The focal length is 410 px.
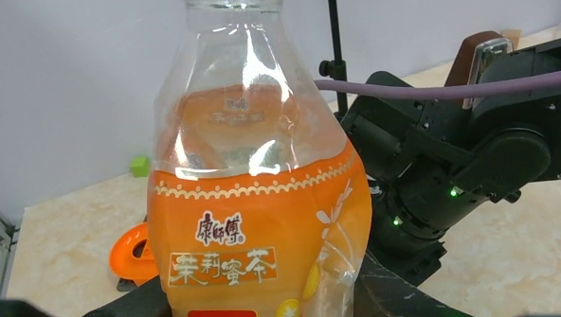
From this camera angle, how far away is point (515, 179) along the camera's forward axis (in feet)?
0.77

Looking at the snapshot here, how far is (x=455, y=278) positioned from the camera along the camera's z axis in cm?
45.3

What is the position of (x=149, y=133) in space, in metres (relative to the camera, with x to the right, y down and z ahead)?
(-0.222, -0.041, 0.694)

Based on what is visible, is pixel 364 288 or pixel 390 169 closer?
pixel 364 288

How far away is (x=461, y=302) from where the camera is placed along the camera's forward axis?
1.409ft

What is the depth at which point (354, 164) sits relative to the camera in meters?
0.10

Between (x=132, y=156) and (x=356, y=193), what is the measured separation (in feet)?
2.18

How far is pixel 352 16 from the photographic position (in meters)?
0.69

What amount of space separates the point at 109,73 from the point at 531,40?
78.4 cm

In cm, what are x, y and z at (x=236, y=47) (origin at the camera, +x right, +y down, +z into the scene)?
(-1.0, -2.6, 9.8)

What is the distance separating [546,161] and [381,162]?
0.331 ft

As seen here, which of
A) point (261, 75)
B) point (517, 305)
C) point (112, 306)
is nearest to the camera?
point (112, 306)

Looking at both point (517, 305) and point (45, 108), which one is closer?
point (517, 305)

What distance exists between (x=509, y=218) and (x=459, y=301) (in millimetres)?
140

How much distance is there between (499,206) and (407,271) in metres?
0.23

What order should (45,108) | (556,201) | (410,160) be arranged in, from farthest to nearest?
(45,108) → (556,201) → (410,160)

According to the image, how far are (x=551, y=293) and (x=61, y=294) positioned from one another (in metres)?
0.59

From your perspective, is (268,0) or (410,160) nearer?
(268,0)

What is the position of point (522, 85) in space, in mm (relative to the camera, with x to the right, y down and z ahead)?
(128, -38, 219)

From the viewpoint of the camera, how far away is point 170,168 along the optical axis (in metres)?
0.09

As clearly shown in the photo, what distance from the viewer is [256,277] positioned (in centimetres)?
8.2

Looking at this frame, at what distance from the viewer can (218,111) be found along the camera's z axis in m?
0.09

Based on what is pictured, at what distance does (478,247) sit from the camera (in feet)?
1.57
